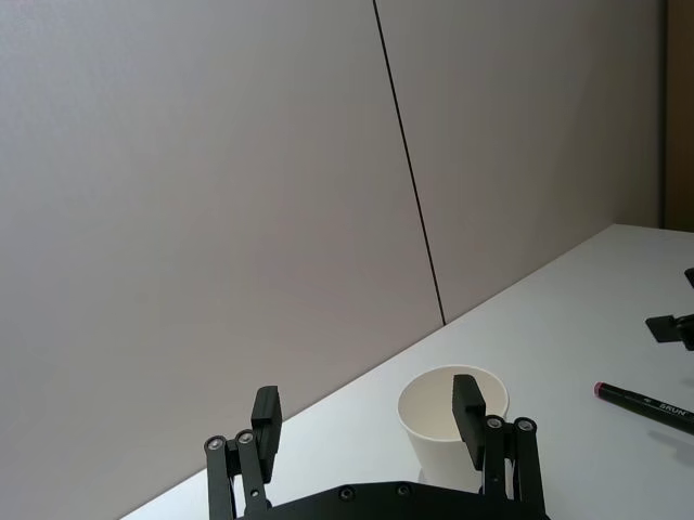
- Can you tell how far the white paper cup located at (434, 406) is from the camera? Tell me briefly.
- 377 mm.
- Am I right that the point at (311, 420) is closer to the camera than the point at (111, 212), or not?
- No
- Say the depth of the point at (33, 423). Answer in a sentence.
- It's 403 mm away.
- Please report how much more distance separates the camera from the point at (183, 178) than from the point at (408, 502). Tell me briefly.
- 316 mm more distance.
